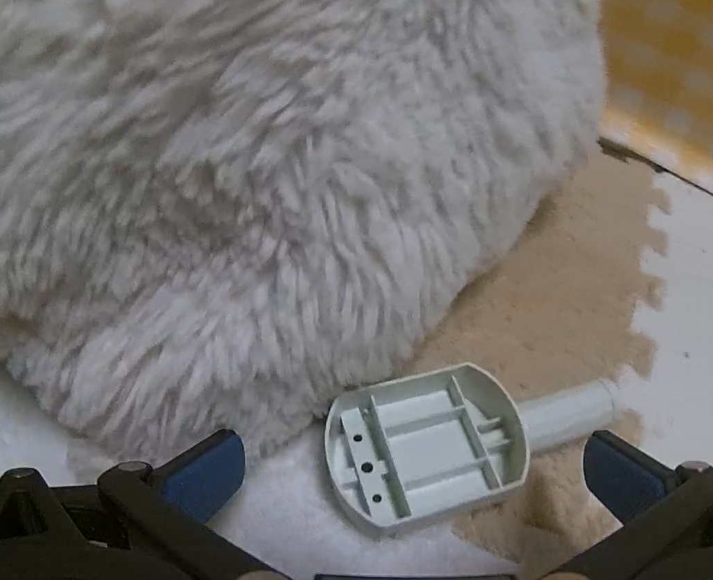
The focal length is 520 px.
**Question:** How far back from the lens is the point at (377, 305)? Measure in metres.
**Answer:** 0.145

**Question:** Which is the more faraway one, the point at (576, 462) or the point at (707, 28)?
**Answer:** point at (707, 28)

**Question:** what is distance between the point at (552, 530) and the point at (116, 278)
Measure in metres.
**Answer:** 0.160

**Question:** The point at (552, 530) or the point at (297, 239), which one's closer?
**Answer:** point at (297, 239)

**Question:** what is distance of the point at (116, 278) to the camera
Measure in metres.
**Answer:** 0.115

